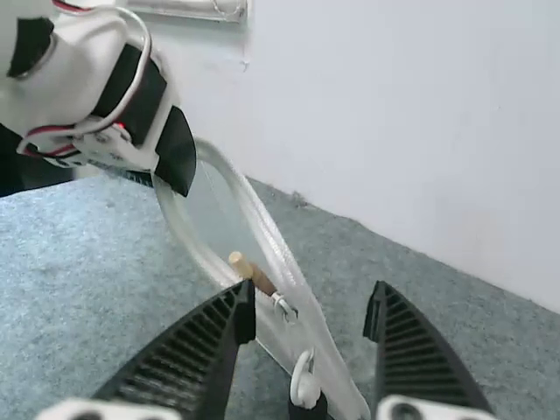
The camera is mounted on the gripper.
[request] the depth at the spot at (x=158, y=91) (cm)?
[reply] 19.0
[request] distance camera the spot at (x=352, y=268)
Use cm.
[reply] 46.3
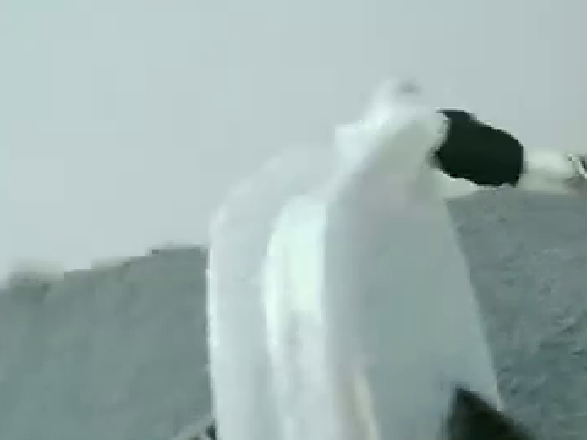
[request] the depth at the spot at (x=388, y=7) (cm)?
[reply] 48.6
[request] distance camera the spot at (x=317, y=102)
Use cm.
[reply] 51.8
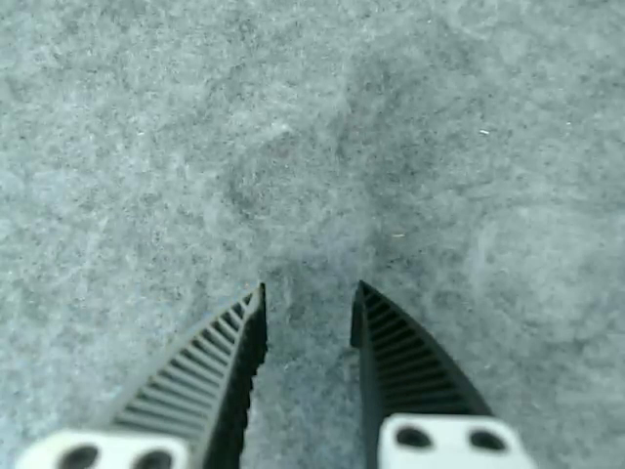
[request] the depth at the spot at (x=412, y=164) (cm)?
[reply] 15.9
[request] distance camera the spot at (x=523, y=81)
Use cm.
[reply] 16.0
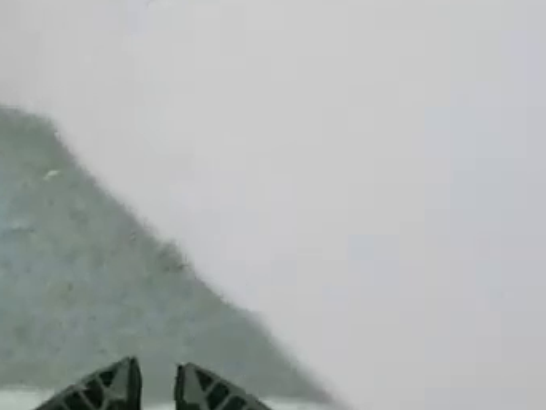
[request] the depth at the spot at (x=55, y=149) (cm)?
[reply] 72.3
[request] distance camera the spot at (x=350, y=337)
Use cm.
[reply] 55.5
